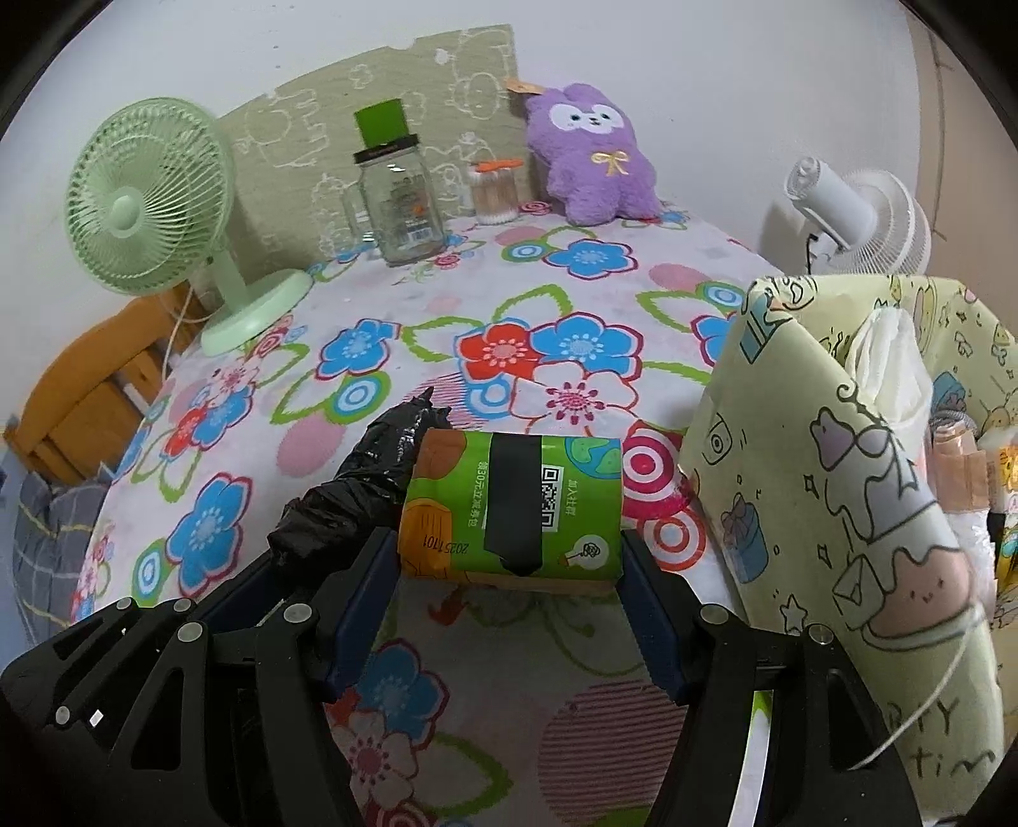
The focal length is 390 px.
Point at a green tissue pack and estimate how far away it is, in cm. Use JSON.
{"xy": [513, 506], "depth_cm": 11.9}
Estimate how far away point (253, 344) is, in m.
0.35
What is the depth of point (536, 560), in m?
0.11
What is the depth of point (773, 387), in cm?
8.3
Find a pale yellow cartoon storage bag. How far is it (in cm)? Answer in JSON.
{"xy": [828, 484], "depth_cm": 6.6}
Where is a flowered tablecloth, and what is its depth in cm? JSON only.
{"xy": [446, 331], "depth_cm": 27.7}
